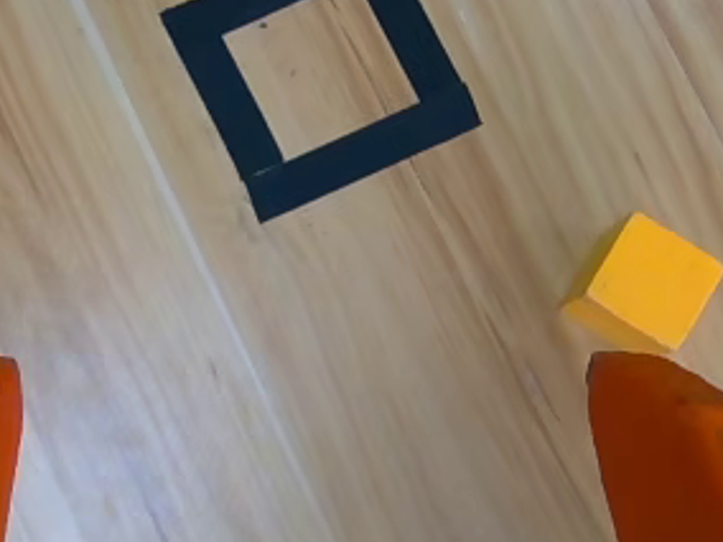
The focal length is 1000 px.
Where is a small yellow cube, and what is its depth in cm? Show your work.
Pixel: (642, 288)
Edge pixels: (594, 258), (696, 319)
Span in the image = √((696 − 594)² + (319 − 258)²) = 119 px
Real span ≈ 4.4 cm
Depth = focal length × real span / span in the image = 1000 × 4.4 / 119 = 37.0 cm
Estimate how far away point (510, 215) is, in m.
0.414
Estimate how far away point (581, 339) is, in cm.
40.8
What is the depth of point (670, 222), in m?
0.412
